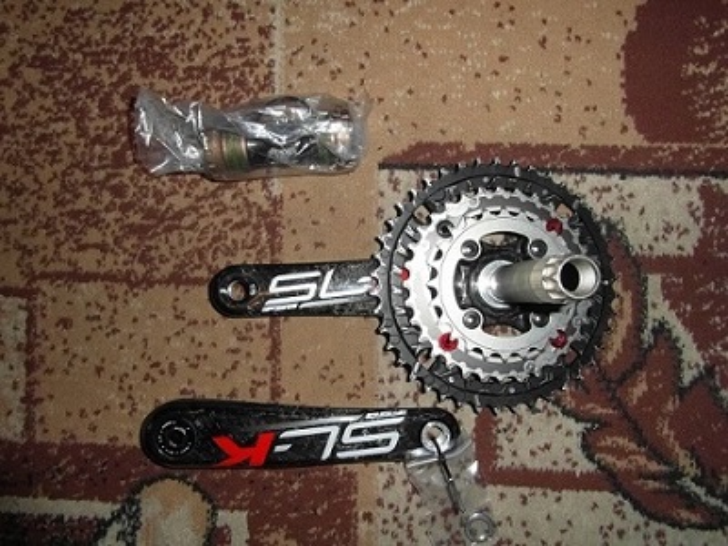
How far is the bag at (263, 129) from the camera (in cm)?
33.6
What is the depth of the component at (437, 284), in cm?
29.5
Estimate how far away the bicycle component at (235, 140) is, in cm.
33.6
